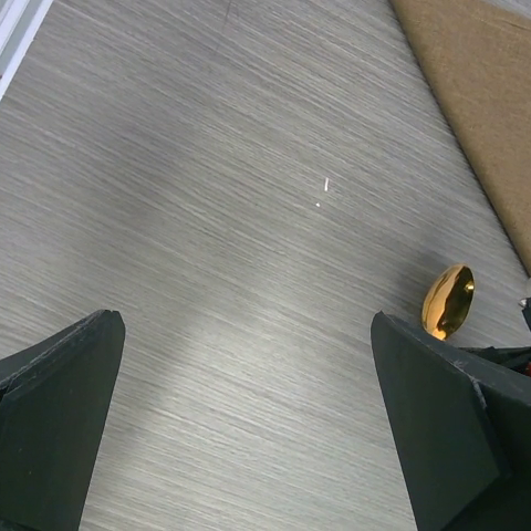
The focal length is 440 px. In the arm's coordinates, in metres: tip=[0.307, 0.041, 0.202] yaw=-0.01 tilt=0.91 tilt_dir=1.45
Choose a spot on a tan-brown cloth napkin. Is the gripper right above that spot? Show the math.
Tan-brown cloth napkin: at (519, 85)
Going straight down, the gripper lands at: (213, 298)
Gap right in the image: about 0.258 m
Gap up in the image: about 0.182 m
Image right, in the arm's axes = (cos(yaw), sin(yaw)) = (cos(-0.01), sin(-0.01)) = (1.000, -0.010)
Image up, in the arm's axes = (-sin(yaw), cos(yaw)) = (0.010, 1.000)
Move = gap right * image right + gap up * image up = 0.258 * (1.000, -0.010) + 0.182 * (0.010, 1.000) = (0.260, 0.179) m
Target = tip + move = (0.307, 0.041) + (0.260, 0.179) = (0.567, 0.220) m
Length of the move = sqrt(0.260^2 + 0.179^2) = 0.316 m
Lined up (within 0.02 m)? 0.316 >= 0.02, so no
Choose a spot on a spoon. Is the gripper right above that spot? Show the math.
Spoon: at (448, 299)
Going straight down, the gripper lands at: (213, 298)
Gap right in the image: about 0.179 m
Gap up in the image: about 0.000 m
Image right, in the arm's axes = (cos(yaw), sin(yaw)) = (cos(-0.01), sin(-0.01)) = (1.000, -0.010)
Image up, in the arm's axes = (-sin(yaw), cos(yaw)) = (0.010, 1.000)
Move = gap right * image right + gap up * image up = 0.179 * (1.000, -0.010) + 0.000 * (0.010, 1.000) = (0.179, -0.002) m
Target = tip + move = (0.307, 0.041) + (0.179, -0.002) = (0.486, 0.039) m
Length of the move = sqrt(0.179^2 + (-0.002)^2) = 0.179 m
Lined up (within 0.02 m)? 0.179 >= 0.02, so no
